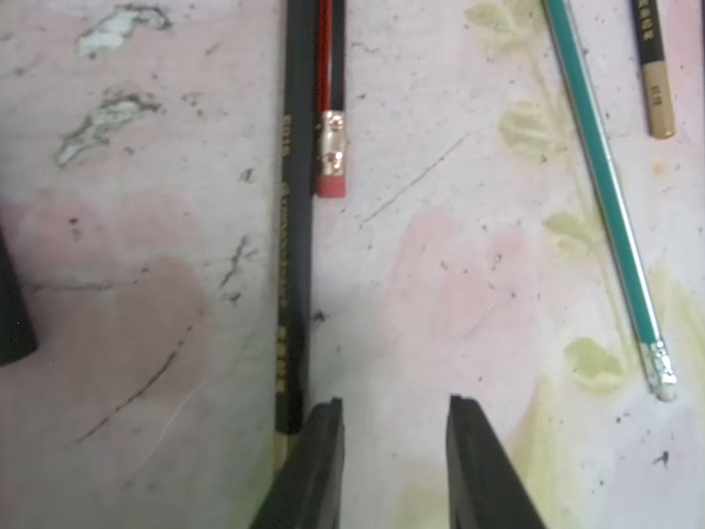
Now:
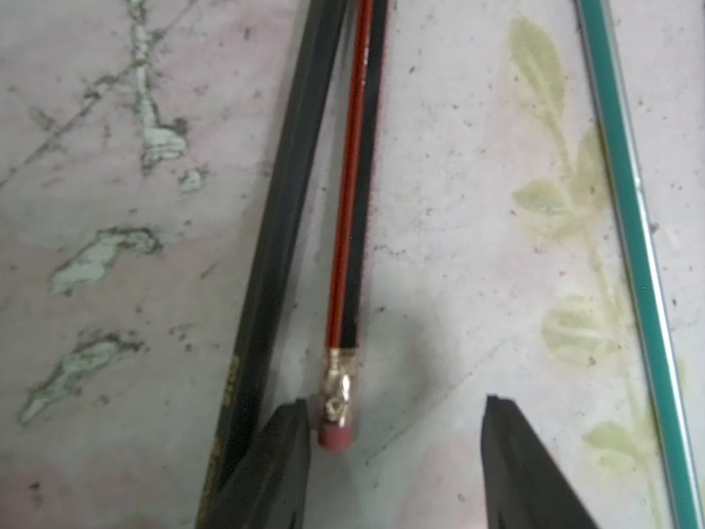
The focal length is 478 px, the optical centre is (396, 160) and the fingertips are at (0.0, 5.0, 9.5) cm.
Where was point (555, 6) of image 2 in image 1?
out of view
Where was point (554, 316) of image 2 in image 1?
[509, 117]
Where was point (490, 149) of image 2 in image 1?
out of view
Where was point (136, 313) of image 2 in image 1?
[153, 79]
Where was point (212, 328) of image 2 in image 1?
[219, 98]
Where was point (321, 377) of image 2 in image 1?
[316, 139]
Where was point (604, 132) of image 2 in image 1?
out of view
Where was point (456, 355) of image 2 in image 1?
[428, 142]
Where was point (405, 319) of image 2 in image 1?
[383, 107]
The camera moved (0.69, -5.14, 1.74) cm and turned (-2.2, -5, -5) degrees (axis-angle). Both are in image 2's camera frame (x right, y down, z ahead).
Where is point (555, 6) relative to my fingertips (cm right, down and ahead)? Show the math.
Match in image 1: out of view, so can't triangulate
Depth ~ 12.2 cm
Right of the camera ~ 4.1 cm
Down from the camera ~ -3.7 cm
From the fingertips = (right, down, depth) - fingertips = (4.1, -3.7, 12.2) - (0.0, 5.0, 9.5) = (4.1, -8.7, 2.7) cm
Would closing now pinch that exact spot? no
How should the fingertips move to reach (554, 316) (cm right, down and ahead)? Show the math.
Match in image 1: (509, 117)
Lens distortion: small
With the camera's turn undone = (509, 117) rotated by (2.2, 5, 5) degrees = (559, 109)
Disparity in y = 109 - 316 = -207 px
Pixels from centre = 109 - 160 = -51 px
Depth = (focal length * move down - pixels from centre * move ahead) / disparity = (478 * (-5.14) - (-51) * 1.74) / (-207) = (-2456.92 - (-88.74)) / (-207) = -2368.18 / (-207) = 11.4 cm
Right of the camera ~ 3.8 cm
Down from the camera ~ 3.5 cm
From the fingertips = (right, down, depth) - fingertips = (3.8, 3.5, 11.4) - (0.0, 5.0, 9.5) = (3.8, -1.5, 1.9) cm
Would closing now pinch that exact spot? no
